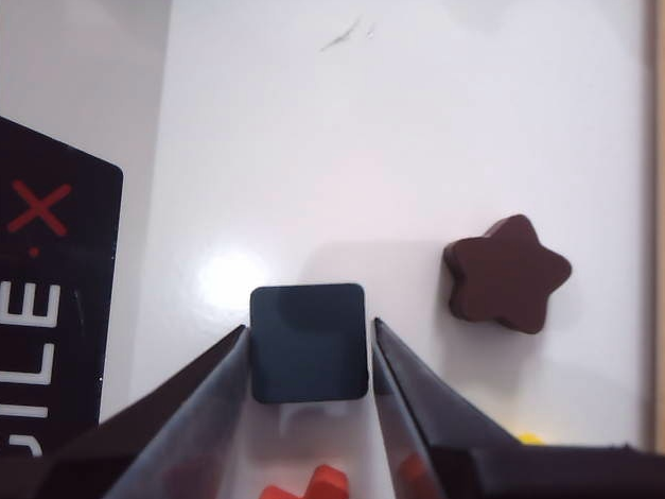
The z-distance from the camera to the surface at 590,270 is 140 mm.
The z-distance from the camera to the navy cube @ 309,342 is 128 mm.
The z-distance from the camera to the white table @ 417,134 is 145 mm.
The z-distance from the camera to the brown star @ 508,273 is 132 mm.
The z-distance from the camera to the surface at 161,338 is 148 mm.
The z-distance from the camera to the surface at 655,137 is 141 mm.
